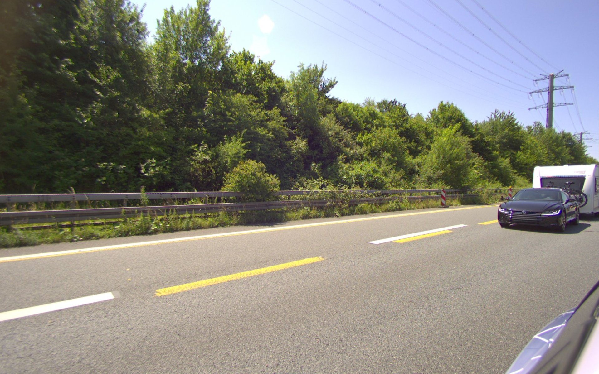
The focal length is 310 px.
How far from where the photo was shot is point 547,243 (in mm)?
7819

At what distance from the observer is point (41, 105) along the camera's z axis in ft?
43.3

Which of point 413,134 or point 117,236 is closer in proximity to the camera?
point 117,236

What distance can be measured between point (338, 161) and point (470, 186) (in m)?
14.7

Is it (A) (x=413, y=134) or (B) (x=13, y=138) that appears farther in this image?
(A) (x=413, y=134)

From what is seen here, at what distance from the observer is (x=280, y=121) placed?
20.5 meters

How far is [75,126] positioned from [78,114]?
1.58ft

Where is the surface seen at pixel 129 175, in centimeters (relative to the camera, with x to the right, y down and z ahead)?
(-769, -33, 1429)

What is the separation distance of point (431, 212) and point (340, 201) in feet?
17.6

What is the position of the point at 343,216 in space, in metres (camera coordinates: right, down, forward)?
(2.26, 1.47, 14.45)

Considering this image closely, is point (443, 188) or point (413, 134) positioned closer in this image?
point (443, 188)

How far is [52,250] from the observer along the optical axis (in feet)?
23.0

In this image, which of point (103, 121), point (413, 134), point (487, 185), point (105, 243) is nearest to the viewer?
point (105, 243)

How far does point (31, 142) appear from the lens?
1217cm

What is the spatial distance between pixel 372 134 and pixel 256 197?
14679mm

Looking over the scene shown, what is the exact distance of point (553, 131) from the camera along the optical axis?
76530 mm

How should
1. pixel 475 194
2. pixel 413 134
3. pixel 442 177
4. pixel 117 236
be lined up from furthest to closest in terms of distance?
pixel 413 134, pixel 442 177, pixel 475 194, pixel 117 236

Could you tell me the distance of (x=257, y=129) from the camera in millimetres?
16721

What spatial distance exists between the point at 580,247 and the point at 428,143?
2641 cm

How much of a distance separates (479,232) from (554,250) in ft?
7.88

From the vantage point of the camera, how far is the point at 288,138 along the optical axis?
19.8 metres

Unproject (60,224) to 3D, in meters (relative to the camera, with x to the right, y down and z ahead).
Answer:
(-6.91, 1.15, 9.10)

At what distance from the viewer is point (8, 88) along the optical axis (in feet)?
34.7
